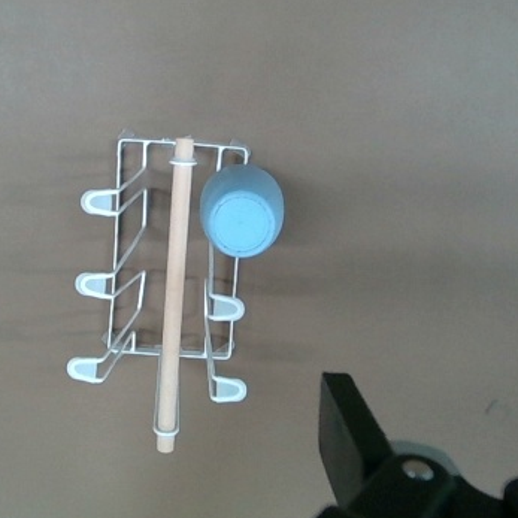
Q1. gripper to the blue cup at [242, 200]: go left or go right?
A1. right

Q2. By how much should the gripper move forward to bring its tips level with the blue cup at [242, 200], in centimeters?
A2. 29.2 centimetres

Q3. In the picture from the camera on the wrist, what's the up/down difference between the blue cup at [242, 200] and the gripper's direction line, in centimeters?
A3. up 2.7 centimetres

